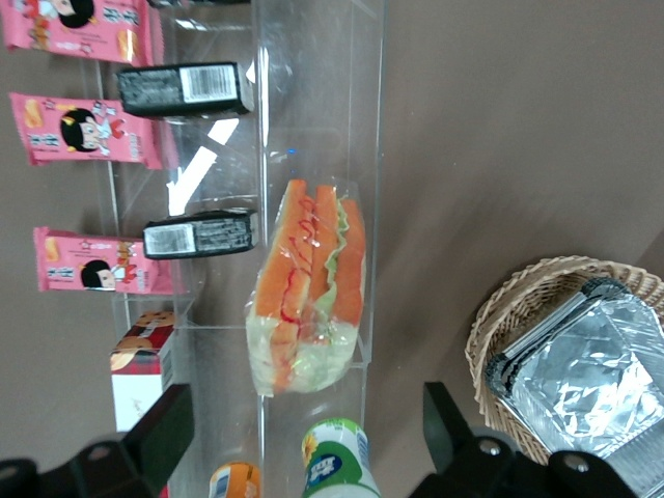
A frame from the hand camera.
Need to align with the pink packet located at <75, 261>: what's my horizontal and vertical correction? Use a full sentence.
Answer:
In the plane perpendicular to the gripper's axis, the tool must move to align with the pink packet located at <75, 261> by 21.9 centimeters to the left and 1.8 centimeters up.
Measured only along the gripper's pointing direction, how far away from the fingertips is the pink packet located at <75, 261>? Use a full sentence.
Answer:
The axial distance from the jaws to the pink packet located at <75, 261> is 19.2 centimeters.
